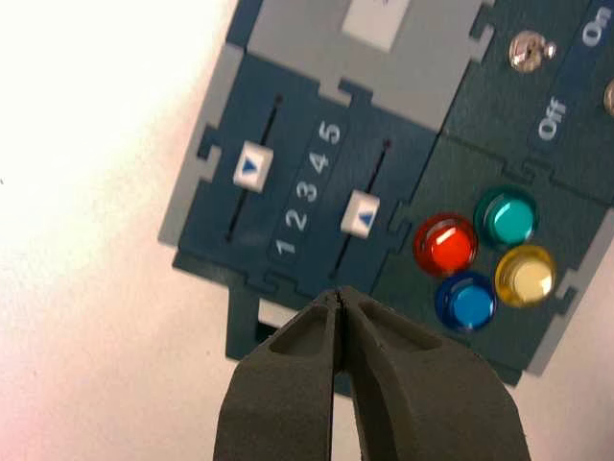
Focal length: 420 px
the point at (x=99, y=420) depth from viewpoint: 22.3 centimetres
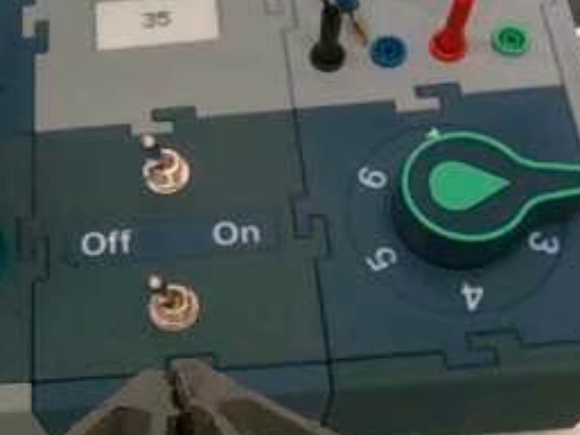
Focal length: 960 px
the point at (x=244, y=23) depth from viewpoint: 38.7 centimetres
